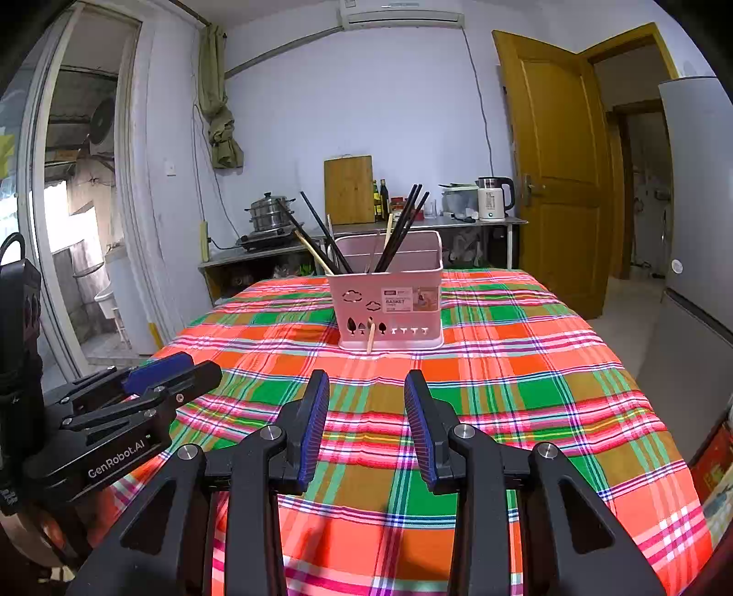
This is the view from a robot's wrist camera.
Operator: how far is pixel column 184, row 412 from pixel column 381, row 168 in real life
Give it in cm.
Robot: About 174.9cm.
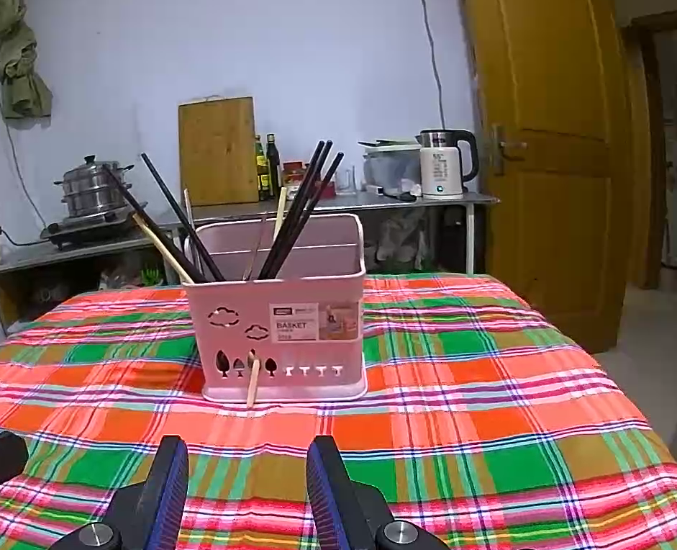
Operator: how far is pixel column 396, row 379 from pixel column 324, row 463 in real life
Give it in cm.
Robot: About 30.2cm.
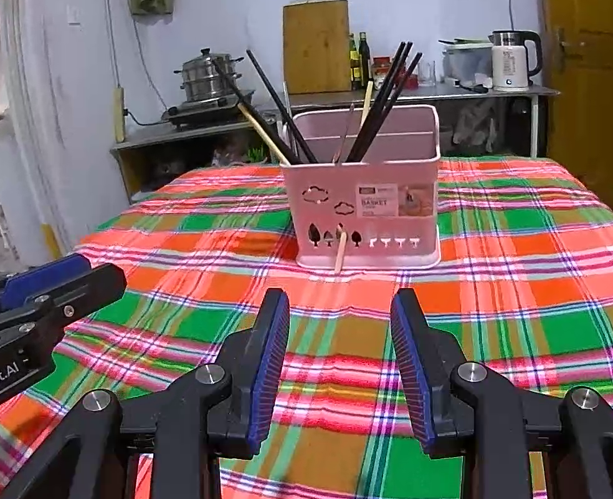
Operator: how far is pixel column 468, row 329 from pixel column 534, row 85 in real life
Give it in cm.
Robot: About 143.3cm.
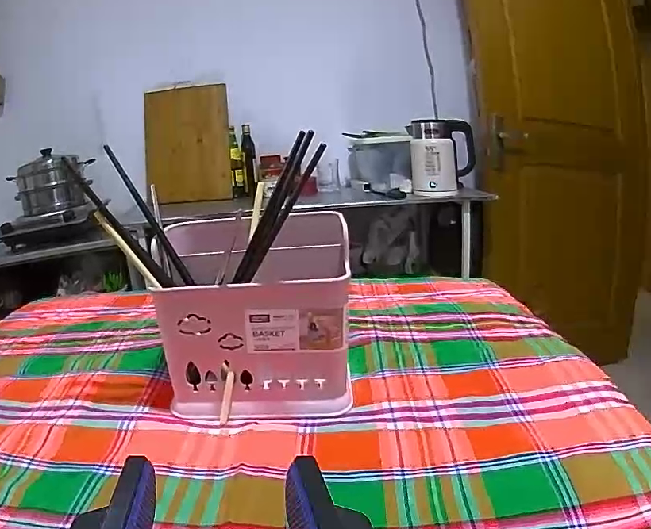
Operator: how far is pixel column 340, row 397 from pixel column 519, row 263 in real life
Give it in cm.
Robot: About 150.3cm.
